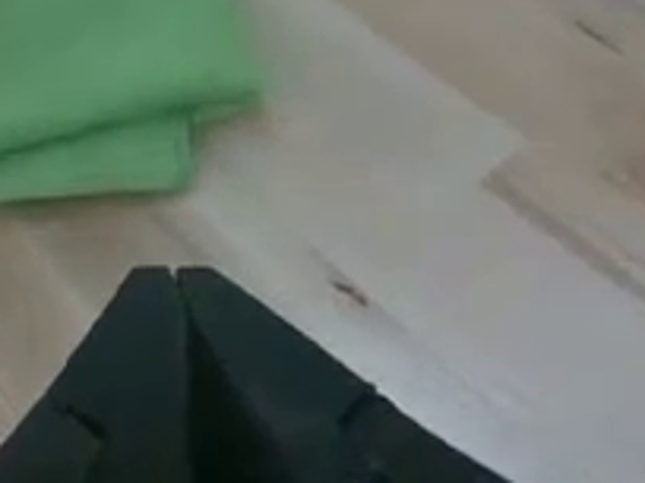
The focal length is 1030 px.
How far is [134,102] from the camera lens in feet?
1.020

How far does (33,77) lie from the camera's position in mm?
313

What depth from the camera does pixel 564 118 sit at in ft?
1.091

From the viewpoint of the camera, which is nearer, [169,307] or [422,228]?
[169,307]

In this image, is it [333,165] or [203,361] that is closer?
[203,361]

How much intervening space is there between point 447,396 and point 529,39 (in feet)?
0.401

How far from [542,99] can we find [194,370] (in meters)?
0.269

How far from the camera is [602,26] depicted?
0.348 m

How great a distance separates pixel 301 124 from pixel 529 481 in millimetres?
120

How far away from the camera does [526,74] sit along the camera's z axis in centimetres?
34.0

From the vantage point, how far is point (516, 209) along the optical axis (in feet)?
1.045

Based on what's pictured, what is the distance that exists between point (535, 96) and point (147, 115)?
119mm

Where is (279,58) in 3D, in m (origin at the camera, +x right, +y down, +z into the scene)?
(-0.014, -0.061, 0.342)

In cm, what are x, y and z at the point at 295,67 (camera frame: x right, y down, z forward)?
(-0.9, -5.7, 34.0)

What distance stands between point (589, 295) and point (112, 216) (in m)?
0.136

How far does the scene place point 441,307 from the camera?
0.304 m

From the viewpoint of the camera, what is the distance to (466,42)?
0.345m

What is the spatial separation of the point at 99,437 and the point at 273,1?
0.300m

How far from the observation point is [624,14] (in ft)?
1.151

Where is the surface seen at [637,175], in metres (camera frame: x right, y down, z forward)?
(0.087, -0.020, 0.324)
